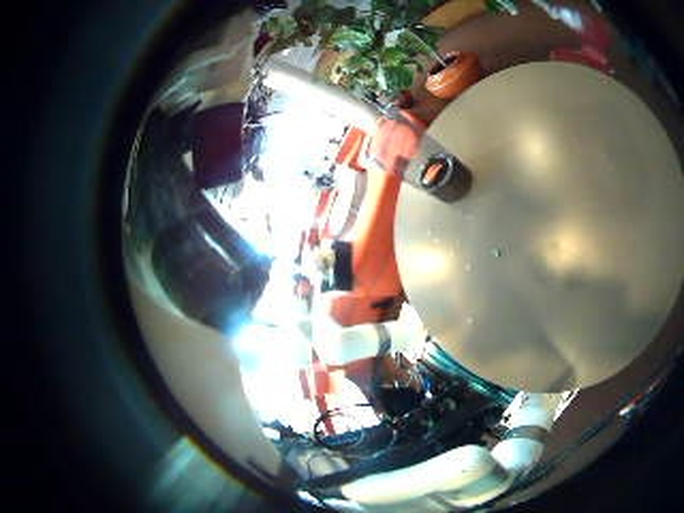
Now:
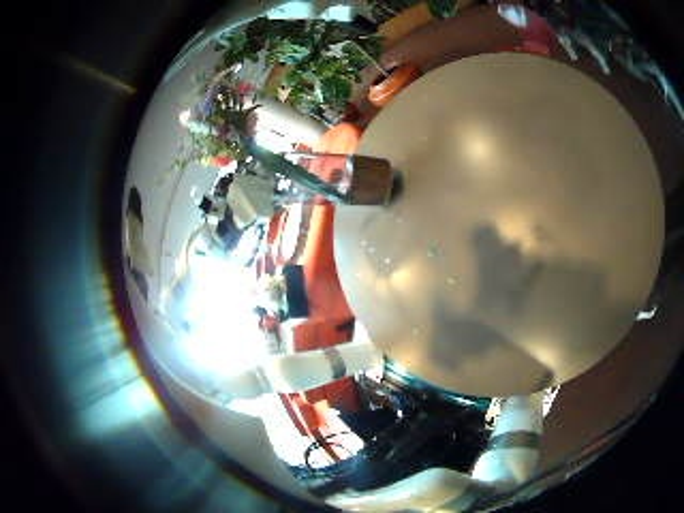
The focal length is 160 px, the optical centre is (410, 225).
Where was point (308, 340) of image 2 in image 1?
[346, 313]
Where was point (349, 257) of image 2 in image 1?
[409, 243]
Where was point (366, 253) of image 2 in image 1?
[430, 242]
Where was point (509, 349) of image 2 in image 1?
[545, 349]
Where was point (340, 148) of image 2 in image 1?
[400, 135]
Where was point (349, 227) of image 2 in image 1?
[411, 216]
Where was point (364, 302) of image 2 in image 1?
[421, 287]
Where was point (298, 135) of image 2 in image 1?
[350, 118]
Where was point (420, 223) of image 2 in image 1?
[486, 223]
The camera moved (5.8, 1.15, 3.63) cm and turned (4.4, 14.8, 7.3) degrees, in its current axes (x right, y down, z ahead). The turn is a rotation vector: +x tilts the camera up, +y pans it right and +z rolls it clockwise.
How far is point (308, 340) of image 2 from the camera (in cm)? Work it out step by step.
Same point in image 1: (346, 313)
Lens distortion: too large to triangulate
Estimated depth ≈ 104.9 cm
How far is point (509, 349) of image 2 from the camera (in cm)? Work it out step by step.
Same point in image 1: (545, 349)
Lens distortion: too large to triangulate
Estimated depth ≈ 18.0 cm
